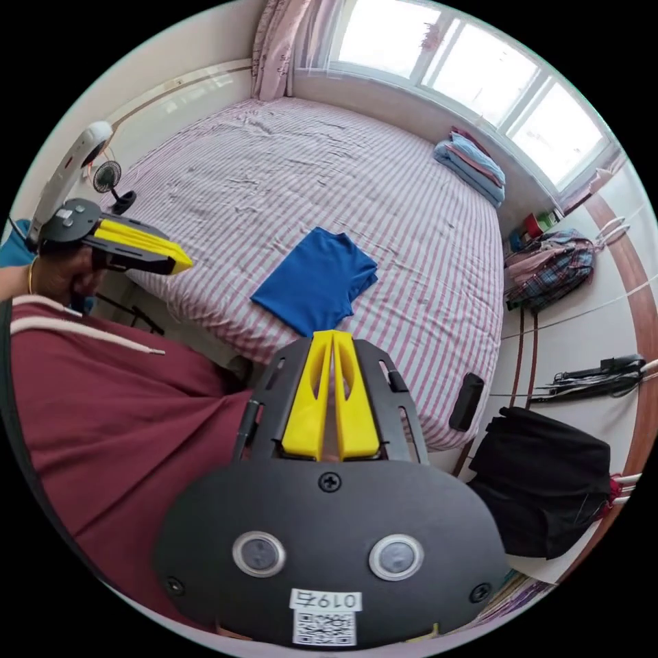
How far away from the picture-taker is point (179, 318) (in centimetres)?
74.5

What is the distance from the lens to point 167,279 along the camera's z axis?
64.6cm

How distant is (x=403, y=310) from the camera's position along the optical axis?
74.6cm

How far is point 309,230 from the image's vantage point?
77.8 cm

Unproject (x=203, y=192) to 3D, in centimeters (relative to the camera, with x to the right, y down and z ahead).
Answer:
(-70.5, -80.5, 77.1)

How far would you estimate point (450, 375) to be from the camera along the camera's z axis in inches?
27.94

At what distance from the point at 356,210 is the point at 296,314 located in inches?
25.30

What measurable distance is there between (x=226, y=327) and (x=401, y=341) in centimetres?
66.2

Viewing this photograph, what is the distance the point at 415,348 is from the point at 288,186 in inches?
40.20

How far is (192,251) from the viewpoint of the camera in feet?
2.27

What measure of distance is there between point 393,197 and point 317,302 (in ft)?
2.76

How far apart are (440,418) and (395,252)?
0.76m

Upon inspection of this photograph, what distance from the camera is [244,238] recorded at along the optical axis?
2.413ft

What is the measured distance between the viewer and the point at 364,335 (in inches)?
26.99

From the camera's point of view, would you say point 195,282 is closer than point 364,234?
Yes

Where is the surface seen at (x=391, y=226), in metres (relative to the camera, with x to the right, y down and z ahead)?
(0.323, -0.551, 0.862)

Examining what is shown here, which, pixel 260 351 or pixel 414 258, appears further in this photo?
pixel 414 258

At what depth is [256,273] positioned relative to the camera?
2.307 feet

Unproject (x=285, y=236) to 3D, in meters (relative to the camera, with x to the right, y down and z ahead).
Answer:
(-0.182, -0.424, 0.755)

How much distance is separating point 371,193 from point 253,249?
0.74 m
